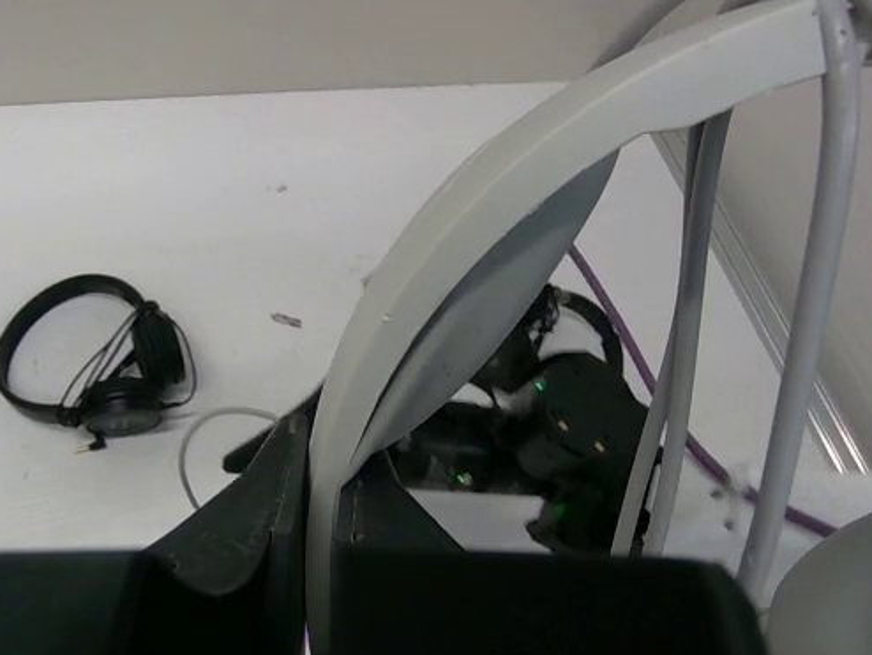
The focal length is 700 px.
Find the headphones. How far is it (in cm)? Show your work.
Position in the image: (115, 405)
Edge pixels: (40, 419), (155, 304)
Apparent span = √((155 − 40)² + (419 − 304)²) = 163 px
Real span ≈ 13.7 cm
Distance = focal length × real span ÷ apparent span = 700 × 13.7 ÷ 163 = 58.8 cm
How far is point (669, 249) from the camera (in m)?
0.854
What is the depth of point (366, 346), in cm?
9.7
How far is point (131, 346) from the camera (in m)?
0.634
